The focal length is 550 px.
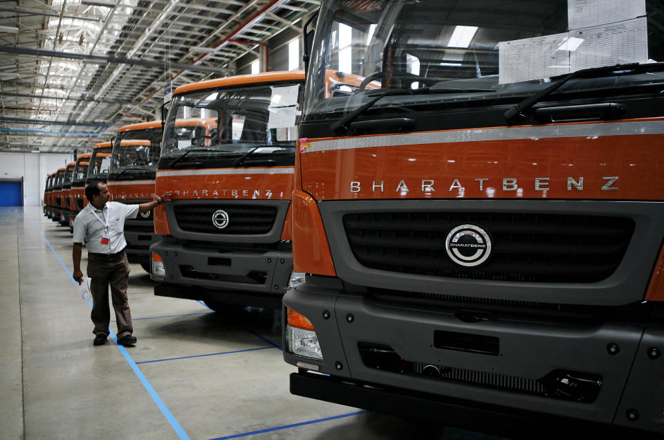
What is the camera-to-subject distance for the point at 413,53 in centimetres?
276

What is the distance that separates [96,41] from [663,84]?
15.9 meters

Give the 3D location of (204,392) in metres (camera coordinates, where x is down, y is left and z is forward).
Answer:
(1.26, 0.93, 3.99)

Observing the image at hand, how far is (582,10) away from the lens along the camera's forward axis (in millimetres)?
2223

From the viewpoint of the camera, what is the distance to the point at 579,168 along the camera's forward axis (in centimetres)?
208

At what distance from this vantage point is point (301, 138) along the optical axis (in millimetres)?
2879

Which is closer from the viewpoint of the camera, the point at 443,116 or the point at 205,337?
the point at 443,116

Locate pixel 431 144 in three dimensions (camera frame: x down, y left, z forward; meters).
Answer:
(-0.33, -0.44, 2.40)

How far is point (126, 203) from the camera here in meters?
8.41

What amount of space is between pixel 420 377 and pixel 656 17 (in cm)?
174

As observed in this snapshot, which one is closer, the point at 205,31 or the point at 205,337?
the point at 205,337

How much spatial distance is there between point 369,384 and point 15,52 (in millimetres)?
17575

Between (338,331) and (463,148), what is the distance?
1.02 metres

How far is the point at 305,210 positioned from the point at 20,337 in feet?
14.0

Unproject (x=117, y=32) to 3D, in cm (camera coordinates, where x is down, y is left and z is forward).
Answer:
(-522, 595, 1520)

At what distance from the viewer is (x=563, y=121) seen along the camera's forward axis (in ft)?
6.89

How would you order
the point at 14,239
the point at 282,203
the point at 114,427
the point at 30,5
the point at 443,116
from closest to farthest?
1. the point at 443,116
2. the point at 114,427
3. the point at 282,203
4. the point at 30,5
5. the point at 14,239

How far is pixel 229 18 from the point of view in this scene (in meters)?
14.6

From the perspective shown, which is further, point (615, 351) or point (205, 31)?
point (205, 31)

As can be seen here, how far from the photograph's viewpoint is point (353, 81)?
2.87 m

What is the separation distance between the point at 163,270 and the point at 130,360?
3.27ft

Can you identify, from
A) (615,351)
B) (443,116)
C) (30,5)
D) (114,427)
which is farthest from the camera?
(30,5)

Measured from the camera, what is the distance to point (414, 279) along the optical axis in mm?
2455
